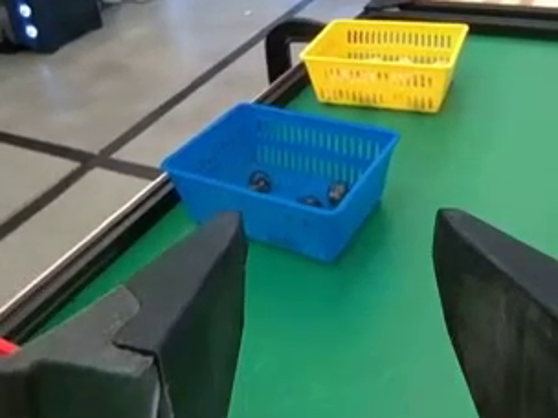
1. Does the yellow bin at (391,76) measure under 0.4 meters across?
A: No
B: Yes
B: Yes
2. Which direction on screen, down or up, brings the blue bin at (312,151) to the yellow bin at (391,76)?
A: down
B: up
B: up
